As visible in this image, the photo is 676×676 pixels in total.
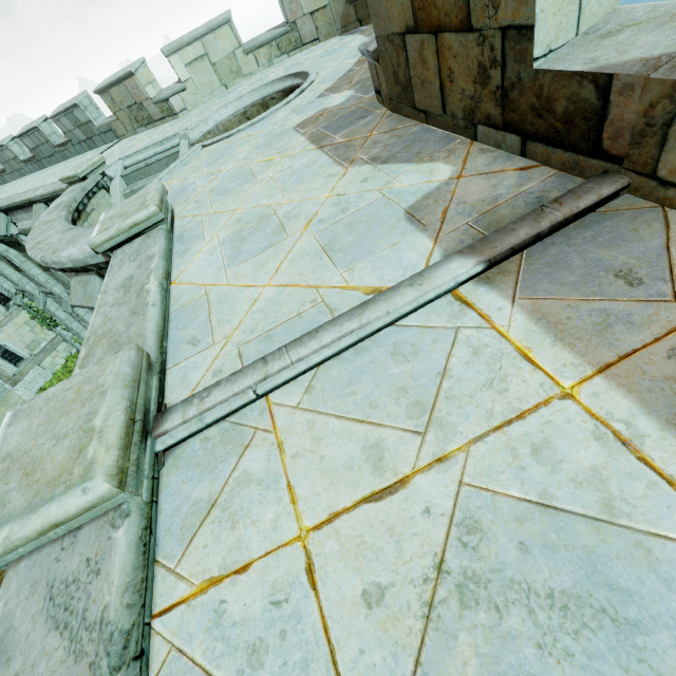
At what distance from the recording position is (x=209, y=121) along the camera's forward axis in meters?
8.63

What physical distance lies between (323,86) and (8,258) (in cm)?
1759

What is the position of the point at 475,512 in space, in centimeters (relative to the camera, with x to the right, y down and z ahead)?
(50, 63, 122)

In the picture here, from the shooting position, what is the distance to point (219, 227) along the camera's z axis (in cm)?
378

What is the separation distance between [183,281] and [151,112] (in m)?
11.0

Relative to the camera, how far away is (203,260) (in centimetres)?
339

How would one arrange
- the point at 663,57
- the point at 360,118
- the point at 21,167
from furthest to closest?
the point at 21,167
the point at 360,118
the point at 663,57

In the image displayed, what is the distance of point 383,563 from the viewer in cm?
123

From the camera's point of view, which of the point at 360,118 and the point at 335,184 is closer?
the point at 335,184

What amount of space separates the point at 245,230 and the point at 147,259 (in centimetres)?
107

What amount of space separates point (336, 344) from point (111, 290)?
2.68 metres

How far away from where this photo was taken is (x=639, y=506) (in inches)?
42.4

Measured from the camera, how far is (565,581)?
3.38 feet

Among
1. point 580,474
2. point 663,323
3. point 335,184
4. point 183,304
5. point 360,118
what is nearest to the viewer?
point 580,474

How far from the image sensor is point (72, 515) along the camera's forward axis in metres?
1.48

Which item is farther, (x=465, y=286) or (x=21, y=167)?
(x=21, y=167)

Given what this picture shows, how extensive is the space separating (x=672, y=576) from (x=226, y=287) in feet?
9.57

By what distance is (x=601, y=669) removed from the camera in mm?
902

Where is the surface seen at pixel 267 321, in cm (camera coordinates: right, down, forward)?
(-49, -12, 238)

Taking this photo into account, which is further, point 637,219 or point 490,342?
point 637,219

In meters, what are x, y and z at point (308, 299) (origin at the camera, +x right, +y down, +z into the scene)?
(-0.20, -0.27, 2.37)

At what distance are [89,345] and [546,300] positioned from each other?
326 centimetres

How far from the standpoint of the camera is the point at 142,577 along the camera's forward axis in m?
1.44
